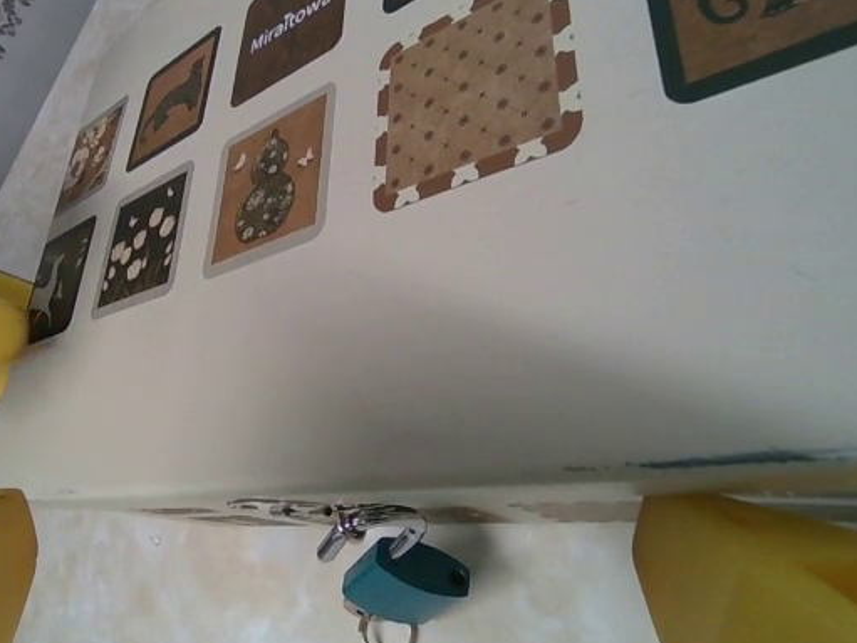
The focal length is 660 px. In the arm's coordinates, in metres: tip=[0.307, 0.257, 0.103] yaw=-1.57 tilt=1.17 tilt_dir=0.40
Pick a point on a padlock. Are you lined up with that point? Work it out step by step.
Padlock: pixel (405, 578)
Going straight down, the gripper lands at: (597, 581)
Error right in the image ≈ -0.033 m
Error up in the image ≈ 0.001 m
Image right, in the arm's axes = (cos(yaw), sin(yaw)) = (cos(-1.57), sin(-1.57)) = (0.001, -1.000)
Image up, in the arm's axes = (-sin(yaw), cos(yaw)) = (1.000, 0.001)
Move = error right · image right + error up · image up = -0.033 · (0.001, -1.000) + 0.001 · (1.000, 0.001) = (0.001, 0.033) m
Goal = tip + move = (0.307, 0.257) + (0.001, 0.033) = (0.308, 0.290) m
Length of the move = √(0.001² + 0.033²) = 0.033 m
Lined up (within 0.02 m)? 0.033 ≥ 0.02, so no
